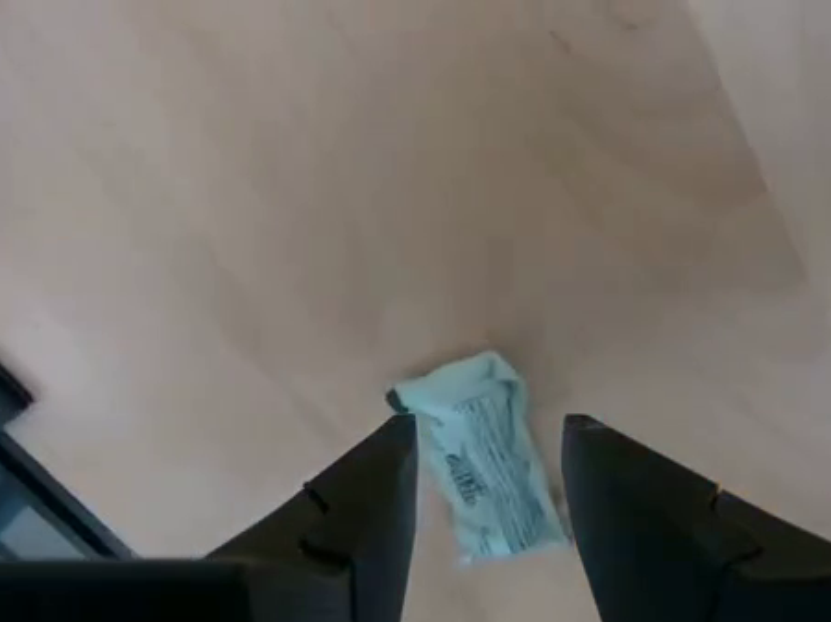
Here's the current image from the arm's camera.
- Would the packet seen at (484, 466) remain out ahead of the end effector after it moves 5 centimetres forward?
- no
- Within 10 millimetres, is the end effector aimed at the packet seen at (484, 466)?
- no
